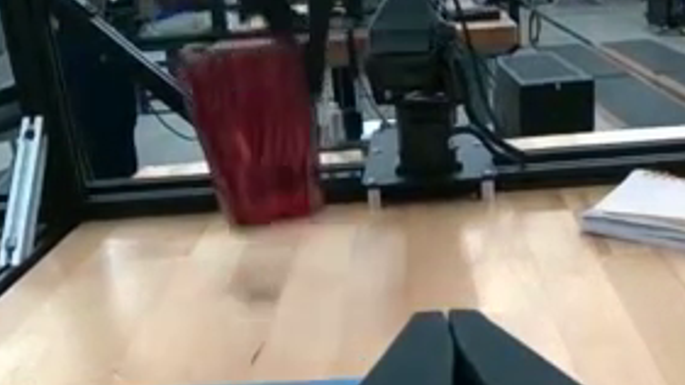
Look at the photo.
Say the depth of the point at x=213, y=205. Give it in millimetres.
The point at x=213, y=205 sits about 811 mm away.
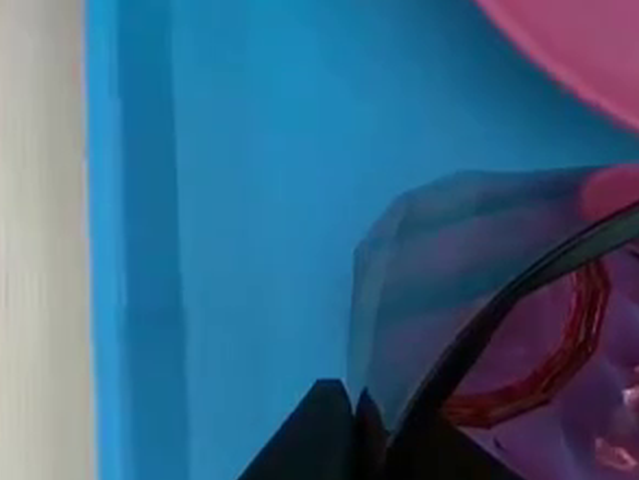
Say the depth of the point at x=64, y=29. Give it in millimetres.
The point at x=64, y=29 sits about 229 mm away.
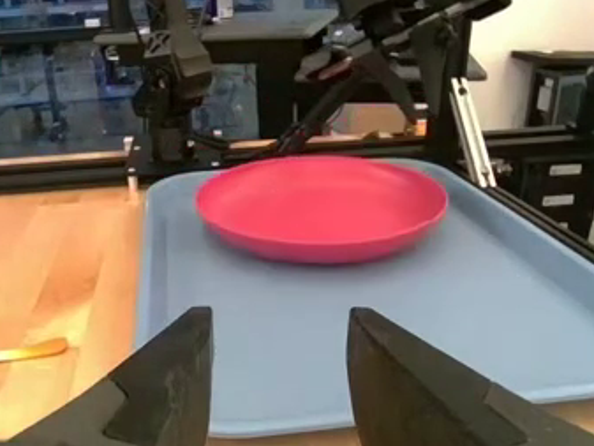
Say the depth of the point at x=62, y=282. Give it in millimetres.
The point at x=62, y=282 sits about 480 mm away.
